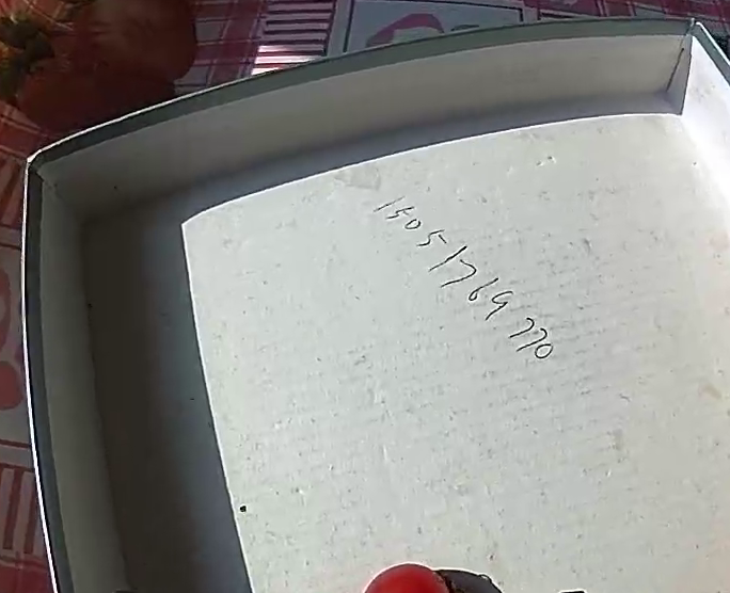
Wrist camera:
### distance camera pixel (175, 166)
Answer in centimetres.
Approximately 19.0 cm

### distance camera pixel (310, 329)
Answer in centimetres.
Approximately 17.6 cm

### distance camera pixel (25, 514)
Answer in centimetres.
Approximately 16.3 cm

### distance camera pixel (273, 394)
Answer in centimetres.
Approximately 16.8 cm

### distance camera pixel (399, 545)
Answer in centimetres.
Approximately 15.0 cm

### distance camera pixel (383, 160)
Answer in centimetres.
Approximately 19.8 cm

